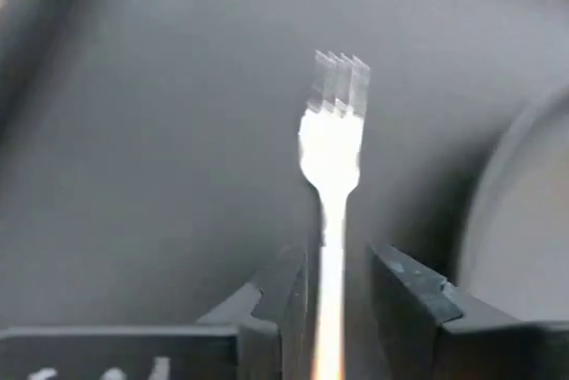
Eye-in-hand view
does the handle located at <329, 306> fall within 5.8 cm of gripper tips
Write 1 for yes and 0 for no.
1
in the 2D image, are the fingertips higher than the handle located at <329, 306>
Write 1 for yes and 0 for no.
1
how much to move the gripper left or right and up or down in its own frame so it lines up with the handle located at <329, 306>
0.2 cm left, then 3.9 cm down
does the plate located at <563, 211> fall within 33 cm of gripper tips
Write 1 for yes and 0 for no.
1
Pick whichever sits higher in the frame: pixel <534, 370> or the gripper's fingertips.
the gripper's fingertips
